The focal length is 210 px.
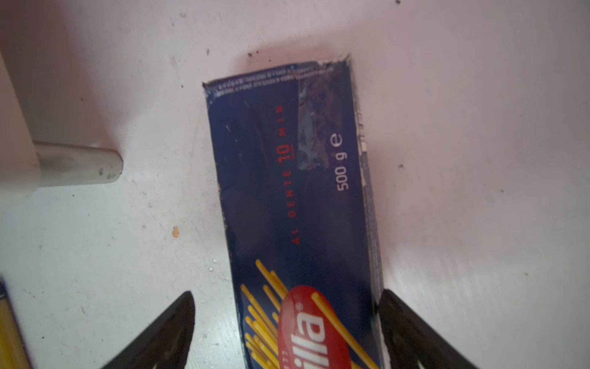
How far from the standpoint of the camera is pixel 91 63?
149 mm

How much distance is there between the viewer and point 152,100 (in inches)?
5.59

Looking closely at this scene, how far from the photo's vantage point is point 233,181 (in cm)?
9.9

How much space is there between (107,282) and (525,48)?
0.968ft

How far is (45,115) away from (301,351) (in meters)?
0.238

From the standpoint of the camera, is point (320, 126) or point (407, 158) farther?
point (407, 158)

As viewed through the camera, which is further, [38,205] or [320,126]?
[38,205]

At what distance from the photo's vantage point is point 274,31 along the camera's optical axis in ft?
0.407

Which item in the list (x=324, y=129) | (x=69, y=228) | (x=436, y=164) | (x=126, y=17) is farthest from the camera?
(x=69, y=228)

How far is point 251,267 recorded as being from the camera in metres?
0.099

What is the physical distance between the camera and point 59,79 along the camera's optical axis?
0.156 meters

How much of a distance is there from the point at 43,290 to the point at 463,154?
1.058ft

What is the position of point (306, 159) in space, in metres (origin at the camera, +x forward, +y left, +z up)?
(0.089, -0.010, 0.010)

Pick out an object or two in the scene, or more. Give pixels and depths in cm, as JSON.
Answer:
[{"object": "shelf", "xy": [80, 162], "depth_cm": 12.5}, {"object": "white table", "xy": [479, 144], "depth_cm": 10.8}, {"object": "long Barilla spaghetti box", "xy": [297, 179], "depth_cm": 9.0}]

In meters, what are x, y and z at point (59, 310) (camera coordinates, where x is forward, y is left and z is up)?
(0.173, 0.188, -0.100)

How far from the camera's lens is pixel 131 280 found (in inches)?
6.15

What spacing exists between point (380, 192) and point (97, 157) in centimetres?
17.9

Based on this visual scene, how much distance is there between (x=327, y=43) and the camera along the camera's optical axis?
119 mm
